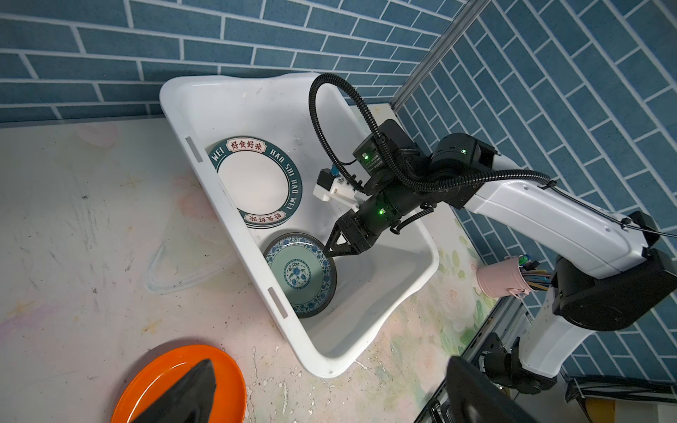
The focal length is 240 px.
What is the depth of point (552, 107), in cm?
58.6
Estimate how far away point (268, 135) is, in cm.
51.1
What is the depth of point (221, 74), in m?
0.460
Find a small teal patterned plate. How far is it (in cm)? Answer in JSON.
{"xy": [304, 270], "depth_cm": 45.3}
